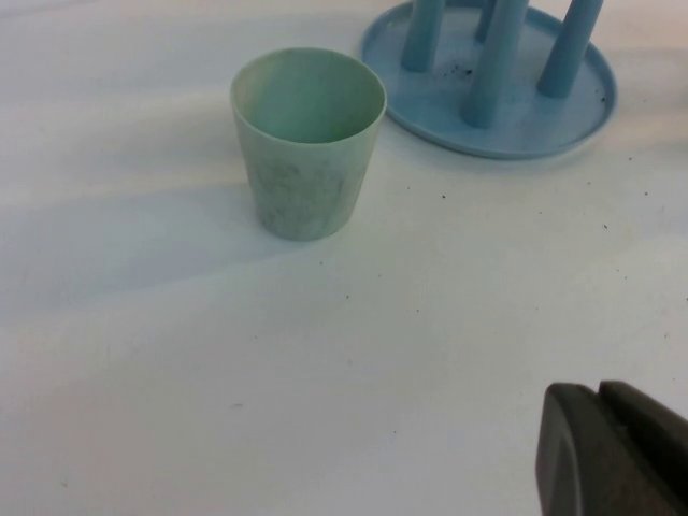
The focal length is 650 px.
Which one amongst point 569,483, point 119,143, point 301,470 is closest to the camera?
point 569,483

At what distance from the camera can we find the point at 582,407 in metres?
0.099

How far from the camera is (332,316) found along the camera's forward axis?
14.02 inches

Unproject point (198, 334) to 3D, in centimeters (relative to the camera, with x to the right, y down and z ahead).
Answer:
(-7.5, 3.6, 34.5)

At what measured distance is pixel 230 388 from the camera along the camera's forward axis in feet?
1.069

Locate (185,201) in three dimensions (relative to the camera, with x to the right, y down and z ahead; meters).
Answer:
(-0.097, -0.041, 0.407)

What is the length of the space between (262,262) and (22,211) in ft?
0.499

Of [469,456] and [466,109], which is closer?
[469,456]

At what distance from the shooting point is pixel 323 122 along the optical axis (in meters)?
0.382

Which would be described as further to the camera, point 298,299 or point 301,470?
point 298,299

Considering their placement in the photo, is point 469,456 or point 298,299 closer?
point 469,456

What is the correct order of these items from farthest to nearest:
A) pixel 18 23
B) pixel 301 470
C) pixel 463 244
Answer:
pixel 18 23 → pixel 463 244 → pixel 301 470

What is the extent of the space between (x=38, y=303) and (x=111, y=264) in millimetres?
43

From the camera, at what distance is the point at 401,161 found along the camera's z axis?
437mm

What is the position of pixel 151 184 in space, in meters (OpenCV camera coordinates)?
(-0.120, -0.053, 0.415)

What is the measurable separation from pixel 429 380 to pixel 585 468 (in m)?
0.252

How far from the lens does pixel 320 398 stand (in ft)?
1.066

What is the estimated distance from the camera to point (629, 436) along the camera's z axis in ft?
0.298

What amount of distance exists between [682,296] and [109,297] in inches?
12.81

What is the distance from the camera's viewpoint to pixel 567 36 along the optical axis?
0.460 m

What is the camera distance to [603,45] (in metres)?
0.539

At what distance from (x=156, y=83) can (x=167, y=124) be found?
0.048 m

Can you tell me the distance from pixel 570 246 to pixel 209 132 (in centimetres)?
24.9
